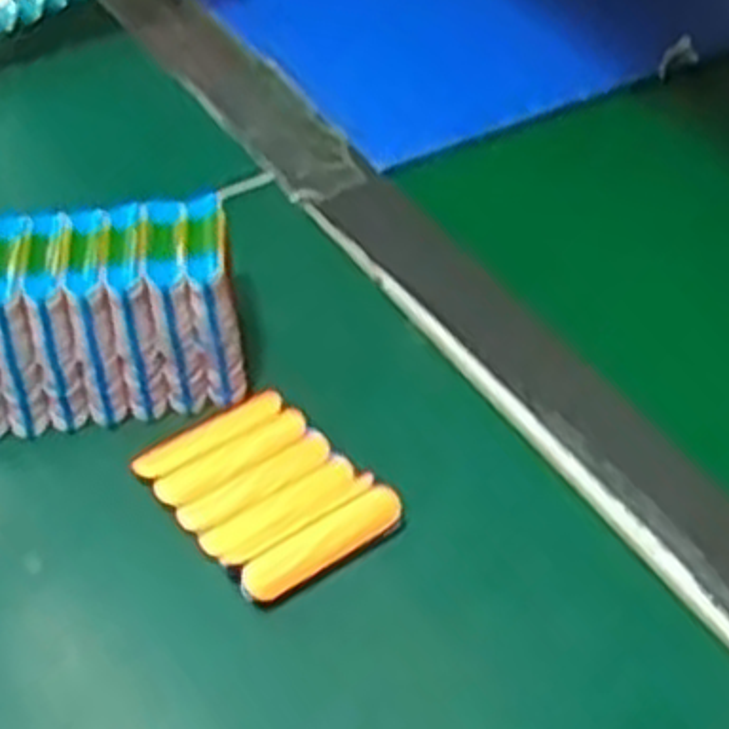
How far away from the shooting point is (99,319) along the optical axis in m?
0.512

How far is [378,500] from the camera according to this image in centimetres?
47.4

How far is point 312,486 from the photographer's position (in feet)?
1.603

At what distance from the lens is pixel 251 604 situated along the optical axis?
0.452m

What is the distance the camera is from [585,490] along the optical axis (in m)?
0.494

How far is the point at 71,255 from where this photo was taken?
53.4 cm

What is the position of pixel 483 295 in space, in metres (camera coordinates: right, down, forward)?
(0.051, -0.029, 0.590)

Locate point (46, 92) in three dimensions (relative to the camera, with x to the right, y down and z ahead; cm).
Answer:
(-16.6, -14.1, 71.7)

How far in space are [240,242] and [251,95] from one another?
126mm

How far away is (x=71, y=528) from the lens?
19.09 inches

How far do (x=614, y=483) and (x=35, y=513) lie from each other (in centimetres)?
21.3

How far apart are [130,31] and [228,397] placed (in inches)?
11.85

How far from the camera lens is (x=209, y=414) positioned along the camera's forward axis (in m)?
0.522

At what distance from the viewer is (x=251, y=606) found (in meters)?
0.452

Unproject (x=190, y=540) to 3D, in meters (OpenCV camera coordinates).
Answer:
(-0.062, 0.063, 0.475)

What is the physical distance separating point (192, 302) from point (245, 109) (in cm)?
20.6
